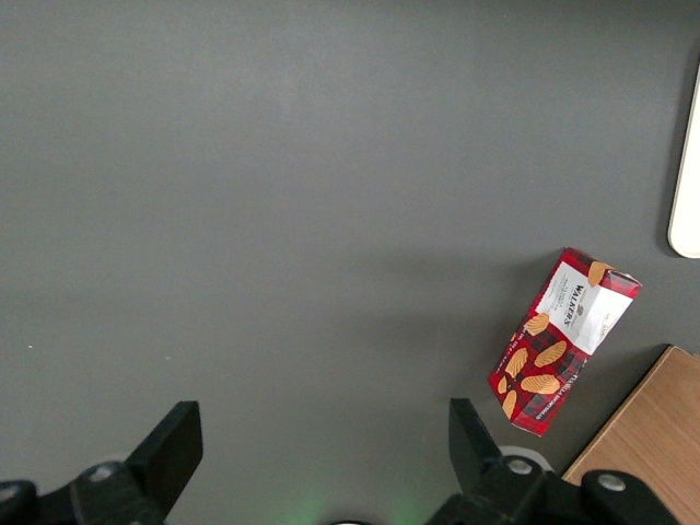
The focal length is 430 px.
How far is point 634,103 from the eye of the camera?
1.612ft

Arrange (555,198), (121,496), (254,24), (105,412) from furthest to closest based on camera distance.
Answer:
1. (105,412)
2. (555,198)
3. (254,24)
4. (121,496)

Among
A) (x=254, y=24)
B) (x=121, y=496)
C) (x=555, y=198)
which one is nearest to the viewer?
(x=121, y=496)

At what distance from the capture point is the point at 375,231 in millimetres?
548

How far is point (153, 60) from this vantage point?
0.505 metres

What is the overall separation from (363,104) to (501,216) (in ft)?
0.720

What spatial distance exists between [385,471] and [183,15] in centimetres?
67.3

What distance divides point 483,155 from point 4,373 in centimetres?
75.3

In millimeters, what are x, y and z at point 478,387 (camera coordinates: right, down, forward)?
(178, 170, 600)

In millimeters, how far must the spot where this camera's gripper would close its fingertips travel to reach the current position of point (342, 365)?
447

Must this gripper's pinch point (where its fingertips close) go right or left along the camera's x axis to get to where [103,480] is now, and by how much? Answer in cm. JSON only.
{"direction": "left", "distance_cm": 4.7}

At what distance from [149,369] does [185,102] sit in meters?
0.378

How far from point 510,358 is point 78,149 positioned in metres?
0.624

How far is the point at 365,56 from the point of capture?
0.493m

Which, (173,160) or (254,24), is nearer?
(254,24)

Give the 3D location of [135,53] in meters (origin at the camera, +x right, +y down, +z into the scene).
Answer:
(-0.261, -0.257, 0.504)

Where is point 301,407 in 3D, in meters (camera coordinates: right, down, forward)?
(-0.076, 0.205, 0.624)

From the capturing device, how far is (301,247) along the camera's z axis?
558mm

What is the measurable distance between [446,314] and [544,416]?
0.167m

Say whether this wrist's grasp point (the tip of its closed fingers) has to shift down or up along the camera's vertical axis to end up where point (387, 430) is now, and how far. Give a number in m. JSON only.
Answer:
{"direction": "down", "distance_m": 0.188}

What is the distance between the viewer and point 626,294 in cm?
44.9

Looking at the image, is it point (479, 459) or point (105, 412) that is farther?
point (105, 412)

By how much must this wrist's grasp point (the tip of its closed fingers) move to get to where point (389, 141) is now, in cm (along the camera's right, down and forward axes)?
(5.7, -20.7, 35.4)

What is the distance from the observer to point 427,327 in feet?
1.901

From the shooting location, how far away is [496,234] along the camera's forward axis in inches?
21.30

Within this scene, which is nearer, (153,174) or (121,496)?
(121,496)

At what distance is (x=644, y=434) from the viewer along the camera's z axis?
535mm
